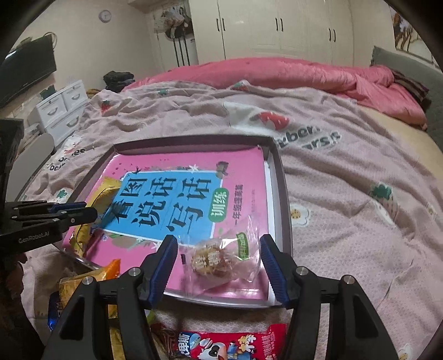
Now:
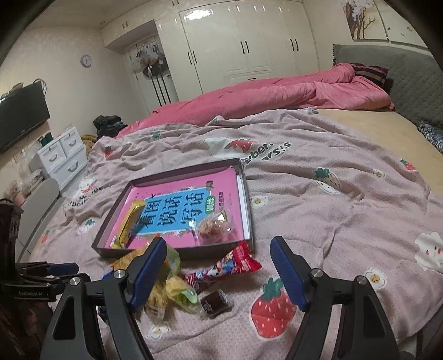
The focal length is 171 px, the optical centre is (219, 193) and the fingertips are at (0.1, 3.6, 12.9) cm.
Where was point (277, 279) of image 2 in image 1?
out of view
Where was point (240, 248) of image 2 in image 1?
[271, 336]
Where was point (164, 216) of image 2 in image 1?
[144, 208]
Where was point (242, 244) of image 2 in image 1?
[273, 326]
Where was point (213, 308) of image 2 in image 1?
out of view
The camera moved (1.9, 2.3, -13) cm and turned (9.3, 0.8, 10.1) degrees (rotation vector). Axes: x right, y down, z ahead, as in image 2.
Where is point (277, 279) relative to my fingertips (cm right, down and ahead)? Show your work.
Match in image 1: out of view, so can't triangulate
Depth ≈ 15.8 cm
Right of the camera ≈ 6.2 cm
Down from the camera ≈ 9.2 cm
Offset = (right, down, depth) - fingertips = (6.2, 9.2, 15.8) - (0.1, 3.6, 12.9) = (6.1, 5.6, 2.9) cm
Would the fingertips close on that exact spot? no
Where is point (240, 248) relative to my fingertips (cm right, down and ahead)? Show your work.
Match in image 1: (271, 336)
Lens distortion: too large to triangulate
Depth ≈ 18.5 cm
Right of the camera ≈ 2.4 cm
Down from the camera ≈ 6.2 cm
Offset = (right, down, depth) - fingertips = (2.4, 6.2, 18.5) - (0.1, 3.6, 12.9) = (2.3, 2.6, 5.6) cm
Would the fingertips close on that exact spot? no
